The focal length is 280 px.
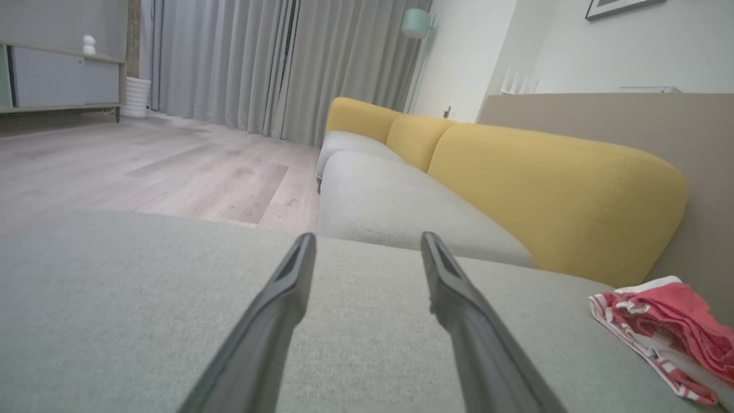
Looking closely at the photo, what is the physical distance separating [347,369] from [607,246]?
798 mm

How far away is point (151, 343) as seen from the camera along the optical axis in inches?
7.91

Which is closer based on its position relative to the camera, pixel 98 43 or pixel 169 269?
pixel 169 269

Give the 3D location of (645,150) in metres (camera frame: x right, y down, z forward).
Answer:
(0.892, -0.220, 0.856)

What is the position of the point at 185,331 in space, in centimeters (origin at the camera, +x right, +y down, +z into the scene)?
(-14.3, 8.9, 21.7)

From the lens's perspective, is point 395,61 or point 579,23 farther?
point 395,61

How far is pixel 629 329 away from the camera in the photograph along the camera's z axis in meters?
0.358

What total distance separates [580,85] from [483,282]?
5.273 feet

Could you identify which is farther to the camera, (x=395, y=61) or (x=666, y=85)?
(x=395, y=61)

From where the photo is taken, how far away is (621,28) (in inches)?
49.21

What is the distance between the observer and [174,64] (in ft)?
9.838

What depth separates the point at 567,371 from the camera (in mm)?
277

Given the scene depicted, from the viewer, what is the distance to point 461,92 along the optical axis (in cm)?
212.0

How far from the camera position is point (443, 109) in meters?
2.403

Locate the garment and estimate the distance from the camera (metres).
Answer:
(666,326), 0.320 metres

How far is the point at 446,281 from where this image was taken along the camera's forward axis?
0.266ft

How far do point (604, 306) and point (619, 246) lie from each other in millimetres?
439

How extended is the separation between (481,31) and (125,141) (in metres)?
2.597
